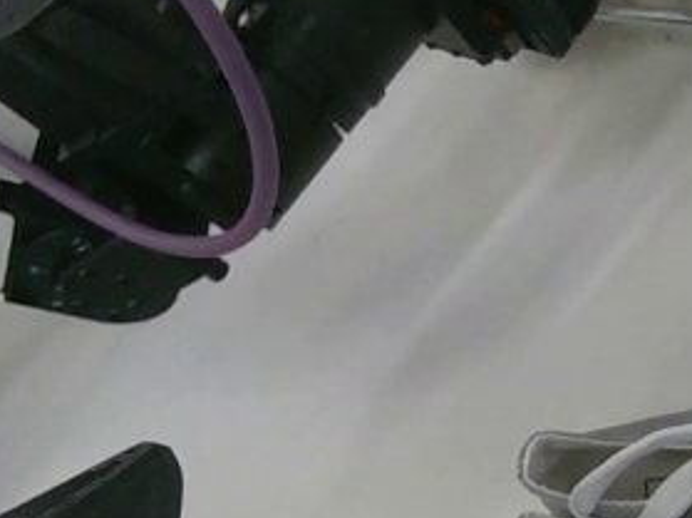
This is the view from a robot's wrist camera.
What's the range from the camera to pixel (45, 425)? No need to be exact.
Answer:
65 cm
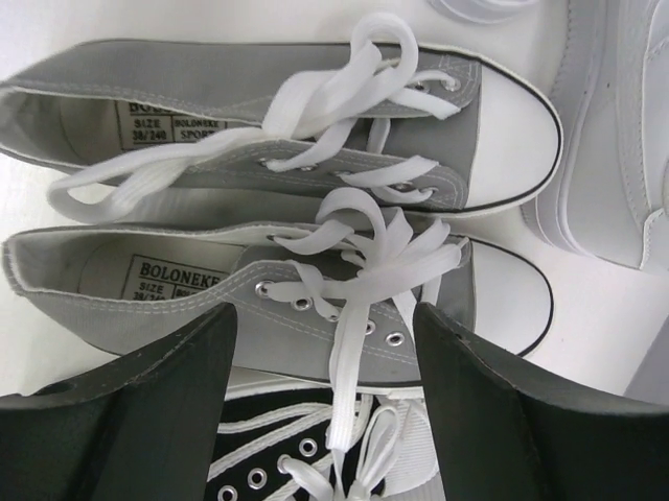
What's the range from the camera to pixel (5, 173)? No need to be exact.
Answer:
21 cm
